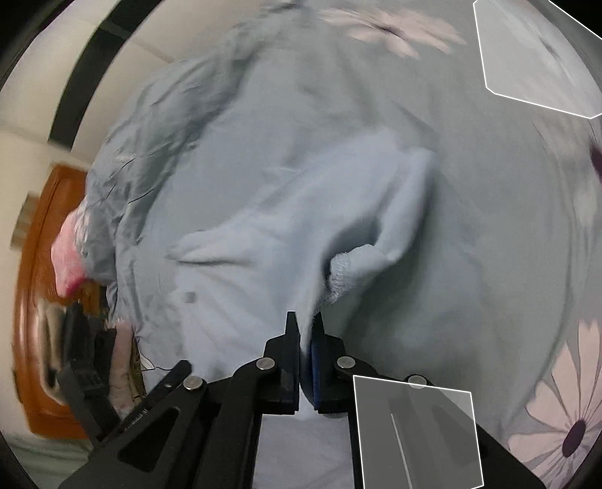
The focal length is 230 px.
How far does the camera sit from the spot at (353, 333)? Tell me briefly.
17.4 centimeters, roughly.
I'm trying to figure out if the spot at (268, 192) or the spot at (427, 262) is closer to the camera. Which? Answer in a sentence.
The spot at (427, 262) is closest.
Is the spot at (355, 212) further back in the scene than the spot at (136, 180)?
No
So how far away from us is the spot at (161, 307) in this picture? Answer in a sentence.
The spot at (161, 307) sits about 37.8 centimeters away.
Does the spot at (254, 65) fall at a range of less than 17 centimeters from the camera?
No
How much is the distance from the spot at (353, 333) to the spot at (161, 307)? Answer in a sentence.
My estimate is 37.4 centimeters.
